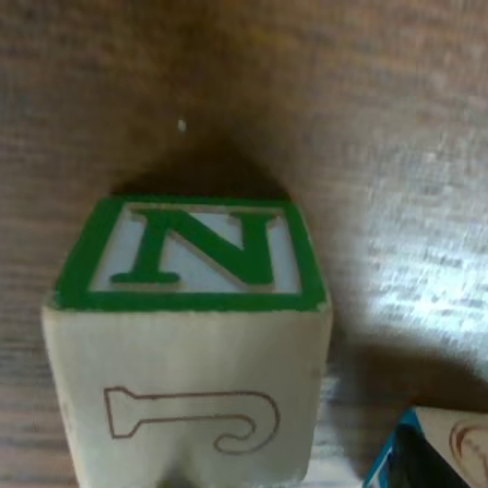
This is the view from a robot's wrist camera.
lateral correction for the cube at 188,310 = Left
